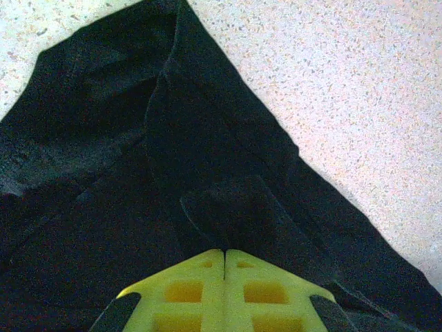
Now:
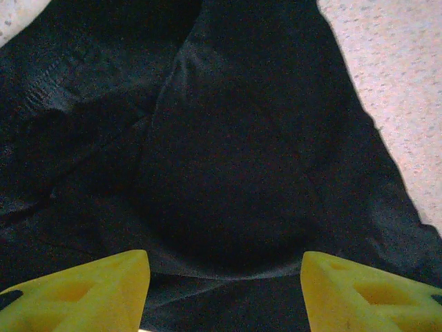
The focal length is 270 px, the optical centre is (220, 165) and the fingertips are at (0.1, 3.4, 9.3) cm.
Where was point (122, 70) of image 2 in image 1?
[60, 161]
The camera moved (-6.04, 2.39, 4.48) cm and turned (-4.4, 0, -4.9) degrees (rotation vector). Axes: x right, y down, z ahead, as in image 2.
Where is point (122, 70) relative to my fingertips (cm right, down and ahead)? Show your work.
In image 1: (60, 161)
Lens distortion: small
With the camera's turn undone = (60, 161) rotated by (4.4, 0, 4.9) degrees = (61, 126)
Parallax in x = 61 − 122 = -61 px
Pixels from centre = 61 − 220 = -159 px
Depth = (focal length × move right − pixels from centre × move ahead) ÷ parallax = (270 × (-6.04) − (-159) × 4.48) ÷ (-61) = (-1630.8 − (-712.32)) ÷ (-61) = -918.48 ÷ (-61) = 15.1 cm
Right of the camera = (x − centre x) × depth ÷ focal length = (122 − 220) × 15.1 ÷ 270 = -5.5 cm
Down from the camera = (y − centre y) × depth ÷ focal length = (70 − 165) × 15.1 ÷ 270 = -5.3 cm
From the fingertips = (right, down, depth) − fingertips = (-5.5, -5.3, 15.1) − (0.1, 3.4, 9.3) = (-5.6, -8.7, 5.8) cm
Would closing now pinch that exact spot? no
